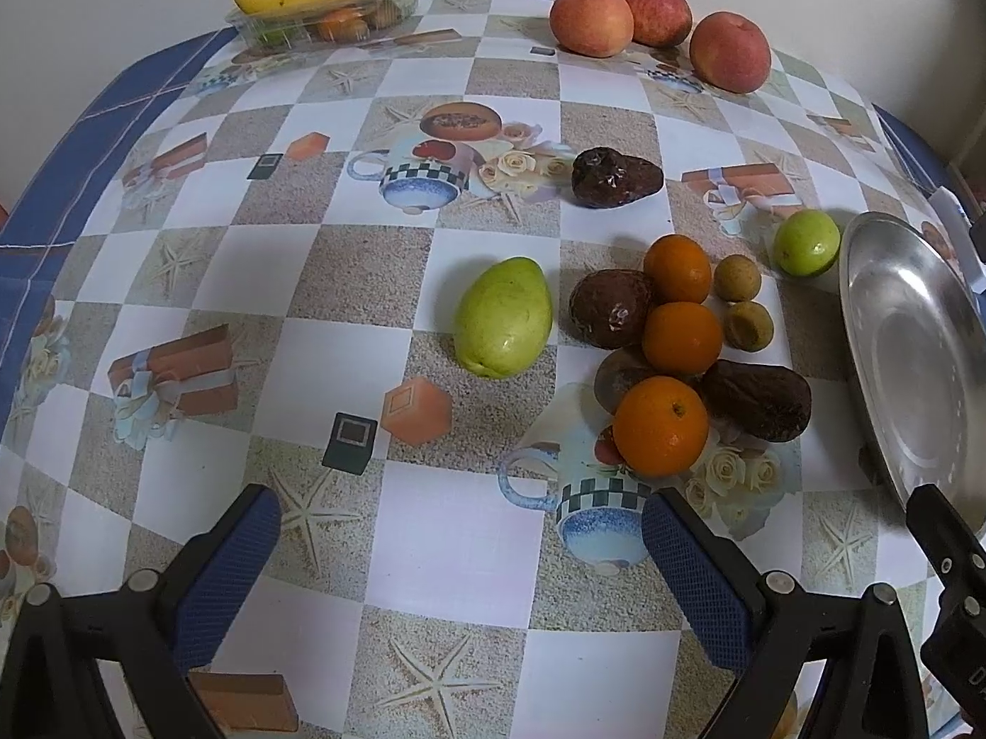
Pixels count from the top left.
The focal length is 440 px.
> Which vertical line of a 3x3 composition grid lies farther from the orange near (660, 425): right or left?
left
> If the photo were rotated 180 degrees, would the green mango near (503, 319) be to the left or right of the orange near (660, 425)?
right
